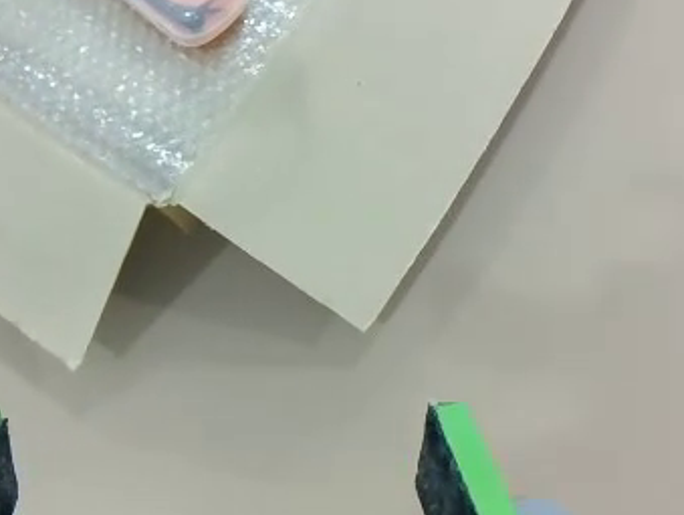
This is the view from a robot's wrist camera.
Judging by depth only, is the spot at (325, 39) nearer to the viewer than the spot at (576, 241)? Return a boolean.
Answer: True
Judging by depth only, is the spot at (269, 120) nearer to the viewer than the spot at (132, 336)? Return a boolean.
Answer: True
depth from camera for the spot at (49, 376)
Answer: Approx. 41.3 cm
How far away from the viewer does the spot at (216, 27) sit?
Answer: Approx. 43.1 cm
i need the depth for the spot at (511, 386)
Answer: Approx. 41.8 cm
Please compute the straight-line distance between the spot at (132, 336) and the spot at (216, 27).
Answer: Approx. 19.6 cm
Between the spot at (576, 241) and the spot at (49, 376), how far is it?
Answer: Approx. 32.9 cm
